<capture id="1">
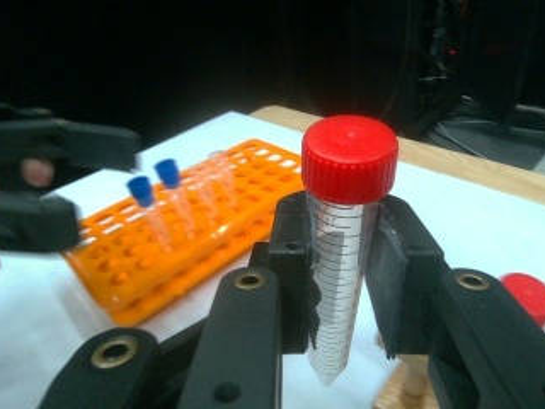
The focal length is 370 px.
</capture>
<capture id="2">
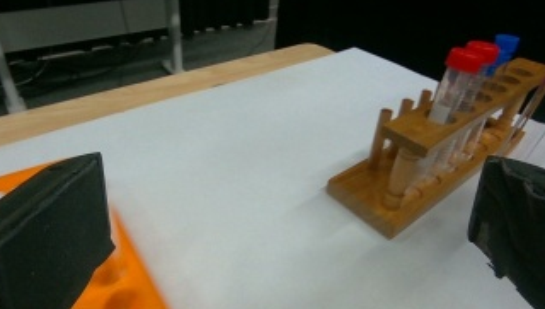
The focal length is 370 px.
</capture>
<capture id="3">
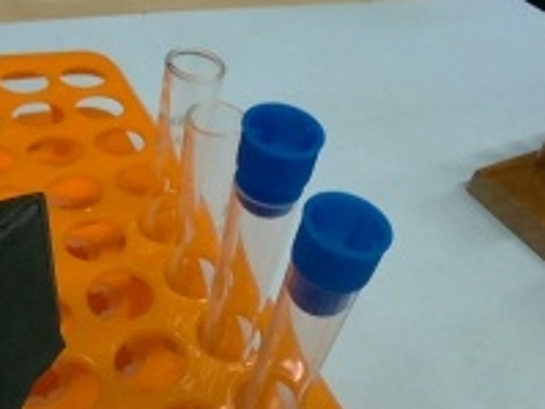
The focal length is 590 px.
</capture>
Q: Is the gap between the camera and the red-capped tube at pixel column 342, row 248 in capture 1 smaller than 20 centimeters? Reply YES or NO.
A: YES
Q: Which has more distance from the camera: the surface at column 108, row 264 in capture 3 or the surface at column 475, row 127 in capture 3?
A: surface at column 475, row 127 in capture 3
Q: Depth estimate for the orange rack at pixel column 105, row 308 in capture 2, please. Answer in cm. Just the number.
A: 16.8
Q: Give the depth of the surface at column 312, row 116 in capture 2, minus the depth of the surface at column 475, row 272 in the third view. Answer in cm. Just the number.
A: 15.5
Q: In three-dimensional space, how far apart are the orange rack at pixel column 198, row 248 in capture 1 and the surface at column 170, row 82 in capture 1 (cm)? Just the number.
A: 109.6
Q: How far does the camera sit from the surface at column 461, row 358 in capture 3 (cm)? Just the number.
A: 23.4
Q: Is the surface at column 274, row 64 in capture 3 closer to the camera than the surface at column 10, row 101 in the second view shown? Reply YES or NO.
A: YES
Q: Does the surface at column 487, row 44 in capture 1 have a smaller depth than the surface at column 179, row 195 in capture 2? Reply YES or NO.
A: NO
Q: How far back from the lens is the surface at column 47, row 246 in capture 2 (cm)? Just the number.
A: 6.2
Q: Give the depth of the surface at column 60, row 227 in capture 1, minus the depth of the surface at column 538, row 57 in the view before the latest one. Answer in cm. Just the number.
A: -70.1
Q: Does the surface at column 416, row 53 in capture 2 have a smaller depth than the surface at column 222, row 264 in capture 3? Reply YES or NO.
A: NO
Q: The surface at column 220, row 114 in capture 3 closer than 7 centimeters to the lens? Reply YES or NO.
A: NO
